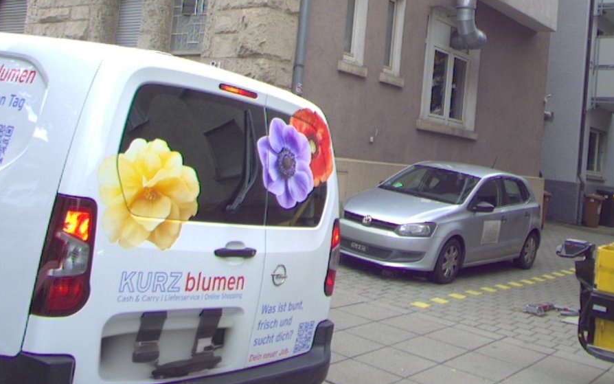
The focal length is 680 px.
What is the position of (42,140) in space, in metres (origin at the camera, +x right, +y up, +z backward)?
(-0.97, 0.19, -2.74)

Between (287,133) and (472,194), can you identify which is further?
(472,194)

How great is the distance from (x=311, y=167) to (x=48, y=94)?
128 cm

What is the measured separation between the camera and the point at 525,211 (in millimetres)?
9760

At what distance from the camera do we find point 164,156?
2.84m

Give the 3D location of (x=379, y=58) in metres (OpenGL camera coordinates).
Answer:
(1.11, 1.97, -10.25)

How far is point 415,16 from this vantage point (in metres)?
10.9

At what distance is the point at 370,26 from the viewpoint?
10067mm

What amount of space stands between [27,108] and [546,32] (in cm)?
1369

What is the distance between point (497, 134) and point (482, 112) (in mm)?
890

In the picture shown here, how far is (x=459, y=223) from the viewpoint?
8370mm

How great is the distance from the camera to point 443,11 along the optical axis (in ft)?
39.2

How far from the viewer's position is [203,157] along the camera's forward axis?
451 cm

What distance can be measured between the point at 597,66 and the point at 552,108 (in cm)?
186

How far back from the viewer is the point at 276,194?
10.9ft

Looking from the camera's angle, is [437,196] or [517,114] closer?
[437,196]

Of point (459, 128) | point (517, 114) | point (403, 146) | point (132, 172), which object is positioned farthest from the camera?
point (517, 114)

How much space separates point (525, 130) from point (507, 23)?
243 centimetres

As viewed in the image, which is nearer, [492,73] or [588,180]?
[492,73]

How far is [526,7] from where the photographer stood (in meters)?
13.1

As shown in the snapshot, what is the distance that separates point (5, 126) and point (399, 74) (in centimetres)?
838

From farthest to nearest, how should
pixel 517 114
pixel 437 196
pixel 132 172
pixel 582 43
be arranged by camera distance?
pixel 582 43 > pixel 517 114 > pixel 437 196 > pixel 132 172

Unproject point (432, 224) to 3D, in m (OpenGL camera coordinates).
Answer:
(1.50, -0.39, -8.00)
